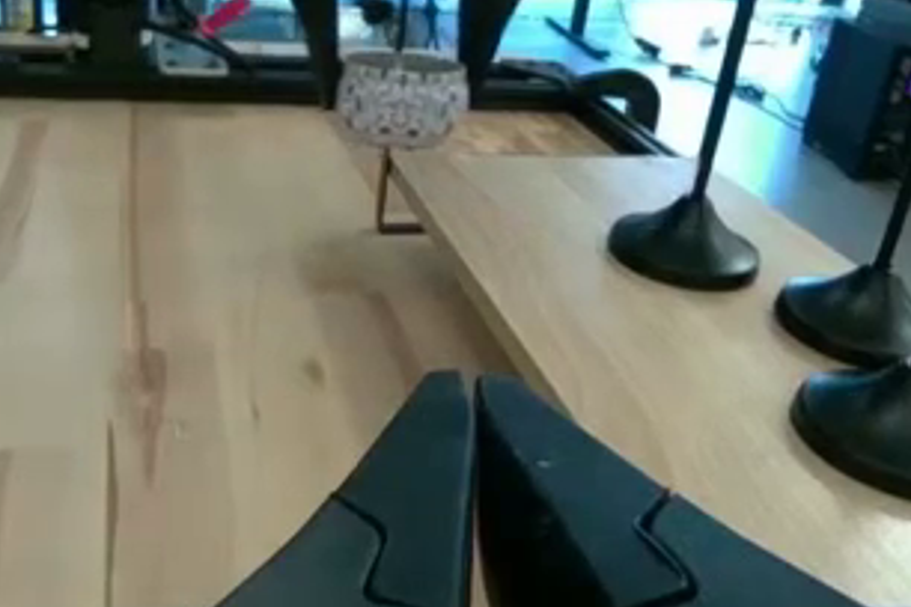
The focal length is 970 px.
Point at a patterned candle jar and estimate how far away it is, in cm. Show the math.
Pixel: (400, 87)
Endpoints: (337, 99), (465, 99)
Apparent size = 465 - 337 = 128 px
Real size ≈ 5.6 cm
Distance = focal length * real size / apparent size = 970 * 5.6 / 128 = 42.4 cm
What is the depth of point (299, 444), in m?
0.368
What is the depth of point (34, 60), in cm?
72.6
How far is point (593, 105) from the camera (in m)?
0.788
